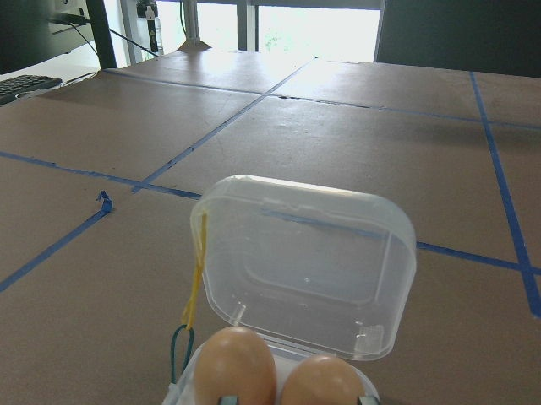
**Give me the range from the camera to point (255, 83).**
86.1 cm

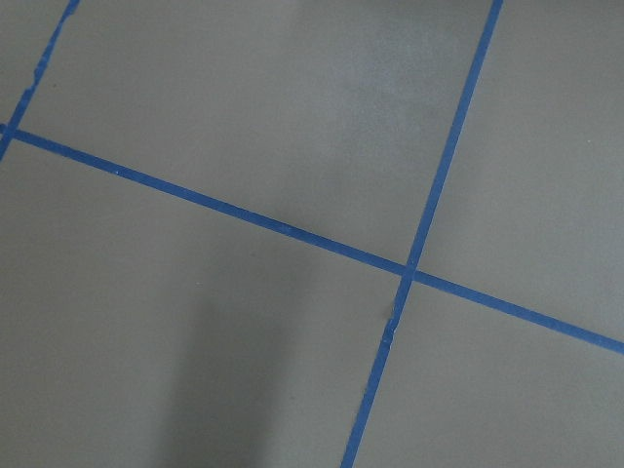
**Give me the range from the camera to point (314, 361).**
40.2 cm

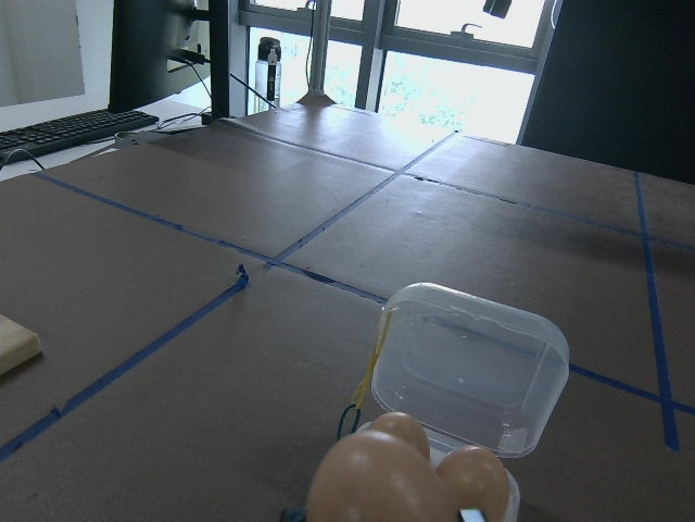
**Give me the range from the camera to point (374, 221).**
69.7 cm

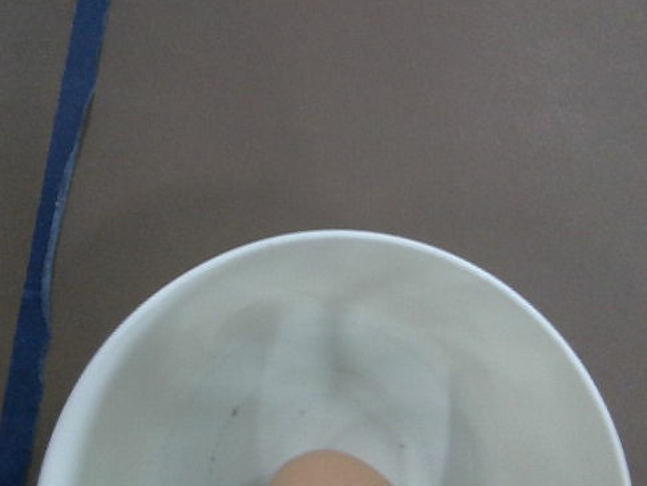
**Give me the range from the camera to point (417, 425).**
17.3 cm

